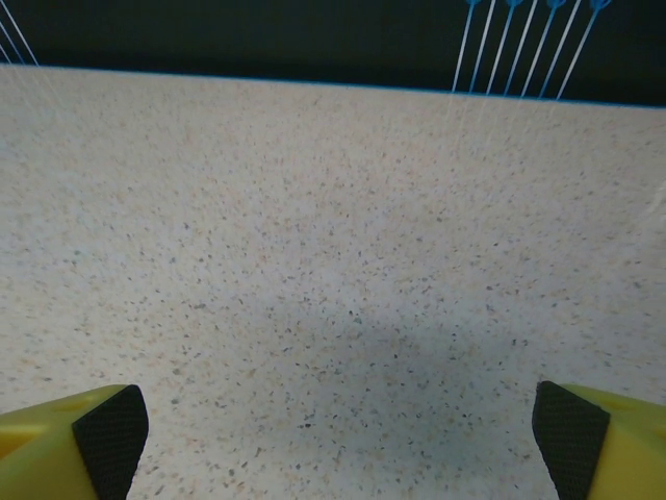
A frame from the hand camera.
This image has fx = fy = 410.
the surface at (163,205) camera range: 32.1 cm.
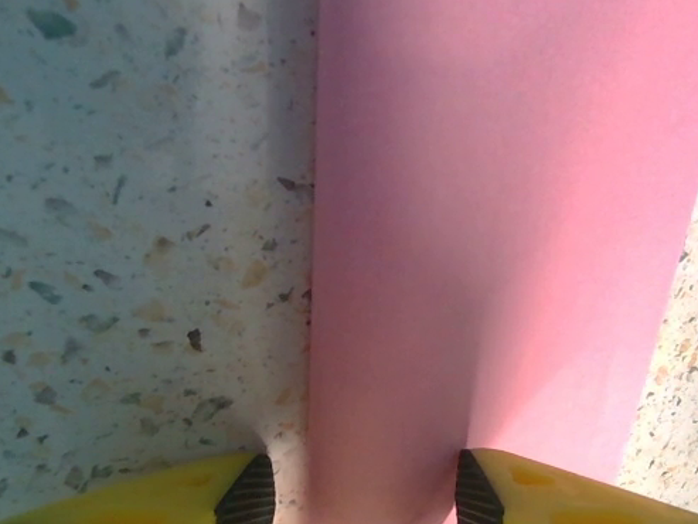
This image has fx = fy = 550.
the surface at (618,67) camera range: 9.3 cm.
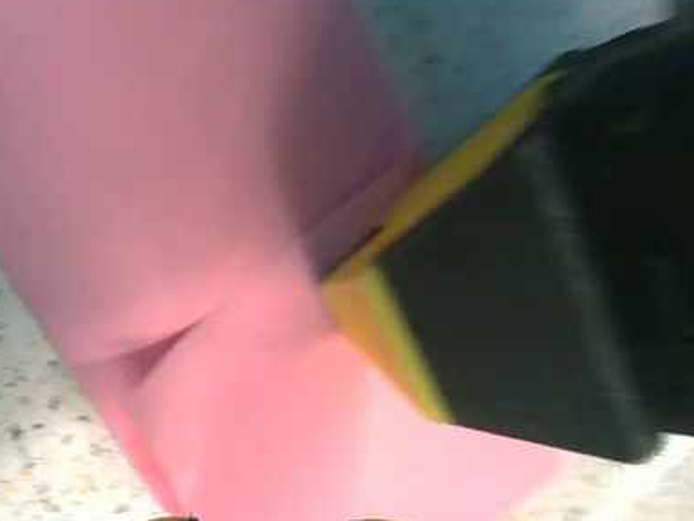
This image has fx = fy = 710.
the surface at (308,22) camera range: 15.8 cm.
